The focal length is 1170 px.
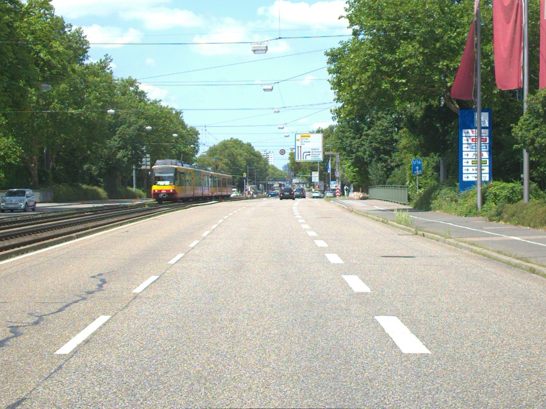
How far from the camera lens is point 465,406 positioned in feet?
26.2

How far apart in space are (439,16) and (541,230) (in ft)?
78.9

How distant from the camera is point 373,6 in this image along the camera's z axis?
56918mm

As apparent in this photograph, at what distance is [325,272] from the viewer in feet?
64.7

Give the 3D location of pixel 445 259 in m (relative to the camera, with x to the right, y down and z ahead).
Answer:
(3.43, 1.08, 23.22)

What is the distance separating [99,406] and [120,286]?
9.13m

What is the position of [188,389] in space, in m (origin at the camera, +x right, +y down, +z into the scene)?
(-0.62, 1.35, 8.55)

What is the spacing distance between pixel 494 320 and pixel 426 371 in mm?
3756

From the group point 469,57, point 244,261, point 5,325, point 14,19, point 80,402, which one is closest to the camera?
point 80,402

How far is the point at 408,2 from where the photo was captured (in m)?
58.1

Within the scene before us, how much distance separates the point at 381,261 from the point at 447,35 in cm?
3367

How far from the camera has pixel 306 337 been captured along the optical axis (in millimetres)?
11512

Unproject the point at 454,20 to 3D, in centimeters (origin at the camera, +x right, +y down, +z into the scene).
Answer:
(882, -888, 5684)

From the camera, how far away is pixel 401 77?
55.7 m

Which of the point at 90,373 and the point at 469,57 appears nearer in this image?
the point at 90,373

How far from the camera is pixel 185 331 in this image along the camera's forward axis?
39.0ft

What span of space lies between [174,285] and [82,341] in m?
6.04

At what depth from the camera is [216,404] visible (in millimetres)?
7965

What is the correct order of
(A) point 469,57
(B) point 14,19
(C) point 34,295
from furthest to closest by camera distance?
1. (B) point 14,19
2. (A) point 469,57
3. (C) point 34,295

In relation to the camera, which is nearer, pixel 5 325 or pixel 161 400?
pixel 161 400

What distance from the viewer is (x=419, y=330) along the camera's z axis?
11.9 metres

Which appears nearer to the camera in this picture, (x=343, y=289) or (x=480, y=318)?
(x=480, y=318)

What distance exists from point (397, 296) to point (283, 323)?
3276mm
